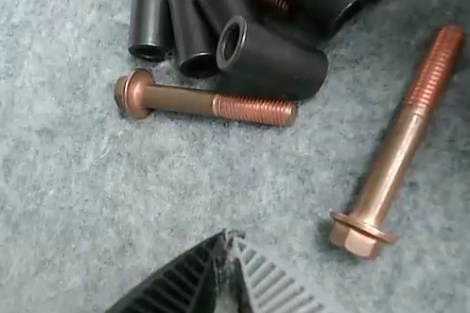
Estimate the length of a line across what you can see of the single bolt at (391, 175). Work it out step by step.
Real size ≈ 6.3 cm
Opposite edges: (349, 250), (453, 69)
Size in pixels = √((453 − 349)² + (250 − 69)²) = 209 px
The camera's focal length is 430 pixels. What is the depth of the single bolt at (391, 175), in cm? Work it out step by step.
Depth = focal length × real size ÷ size in pixels = 430 × 6.3 ÷ 209 = 13.0 cm
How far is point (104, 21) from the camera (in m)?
0.20
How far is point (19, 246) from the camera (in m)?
0.20
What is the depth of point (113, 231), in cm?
18.0
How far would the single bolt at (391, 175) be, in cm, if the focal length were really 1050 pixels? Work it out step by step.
Depth = focal length × real size ÷ size in pixels = 1050 × 6.3 ÷ 209 = 31.7 cm
